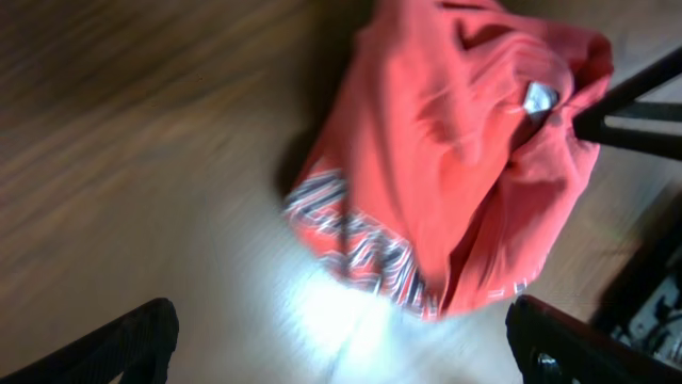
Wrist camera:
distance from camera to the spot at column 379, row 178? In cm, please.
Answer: 20.5 centimeters
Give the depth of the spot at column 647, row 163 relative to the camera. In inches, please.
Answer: 13.9 inches
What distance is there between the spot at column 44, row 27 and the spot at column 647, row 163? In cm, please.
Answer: 51.5 centimeters
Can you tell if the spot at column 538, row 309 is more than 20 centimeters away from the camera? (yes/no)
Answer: No
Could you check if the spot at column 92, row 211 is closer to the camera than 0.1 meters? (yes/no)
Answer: No
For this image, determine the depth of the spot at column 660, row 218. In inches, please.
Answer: 14.5 inches
